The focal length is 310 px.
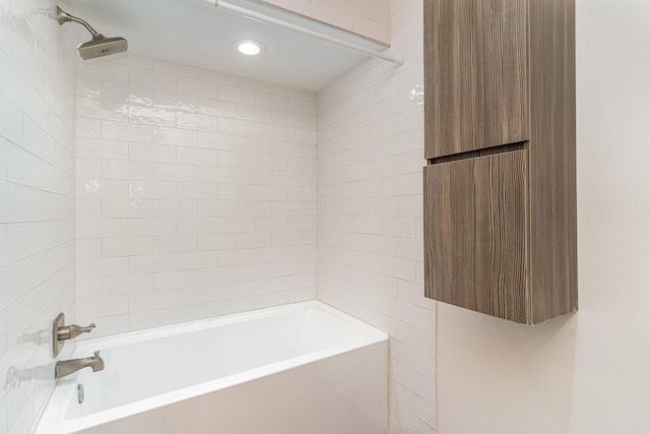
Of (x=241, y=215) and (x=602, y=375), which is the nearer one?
(x=602, y=375)

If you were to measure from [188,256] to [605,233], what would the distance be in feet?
7.11

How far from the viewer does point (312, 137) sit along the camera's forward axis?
2582 millimetres

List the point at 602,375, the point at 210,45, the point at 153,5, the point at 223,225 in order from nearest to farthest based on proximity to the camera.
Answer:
1. the point at 602,375
2. the point at 153,5
3. the point at 210,45
4. the point at 223,225

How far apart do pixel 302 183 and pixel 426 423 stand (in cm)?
178

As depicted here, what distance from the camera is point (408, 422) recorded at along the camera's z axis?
171cm

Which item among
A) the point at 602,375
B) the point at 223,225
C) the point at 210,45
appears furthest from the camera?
the point at 223,225

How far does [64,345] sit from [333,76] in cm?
226

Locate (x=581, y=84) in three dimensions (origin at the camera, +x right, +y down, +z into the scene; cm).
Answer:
(88, -45, 107)

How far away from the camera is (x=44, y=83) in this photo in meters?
1.26

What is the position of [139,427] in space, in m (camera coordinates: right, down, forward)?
(-0.72, 0.82, 1.21)

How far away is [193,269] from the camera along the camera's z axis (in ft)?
7.02

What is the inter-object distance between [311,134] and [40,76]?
5.57 feet

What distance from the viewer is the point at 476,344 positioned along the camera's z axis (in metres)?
1.39

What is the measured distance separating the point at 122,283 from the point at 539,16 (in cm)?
238

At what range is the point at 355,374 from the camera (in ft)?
5.65

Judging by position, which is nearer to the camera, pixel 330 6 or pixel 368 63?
pixel 330 6

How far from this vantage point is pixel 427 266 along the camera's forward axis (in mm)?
1172

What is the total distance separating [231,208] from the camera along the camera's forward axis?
7.43 ft

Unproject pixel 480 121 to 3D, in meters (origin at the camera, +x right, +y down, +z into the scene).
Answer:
(0.50, -0.31, 1.00)

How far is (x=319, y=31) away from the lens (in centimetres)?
173

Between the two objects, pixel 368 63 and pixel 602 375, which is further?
pixel 368 63

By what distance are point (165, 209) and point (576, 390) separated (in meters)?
2.25
